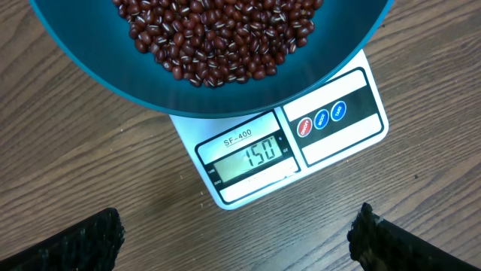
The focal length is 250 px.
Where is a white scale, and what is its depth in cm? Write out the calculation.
Location: (254, 151)
Opposite edges: (195, 165), (381, 101)
Span in the image = sqrt((381 - 195)**2 + (165 - 101)**2) = 197 px
Actual span ~ 15.4 cm
Depth = focal length * actual span / span in the image = 250 * 15.4 / 197 = 19.5 cm
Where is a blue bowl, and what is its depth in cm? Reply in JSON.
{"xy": [87, 28], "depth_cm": 12.7}
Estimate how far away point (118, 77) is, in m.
0.118
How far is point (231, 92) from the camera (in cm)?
15.4
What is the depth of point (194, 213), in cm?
21.6
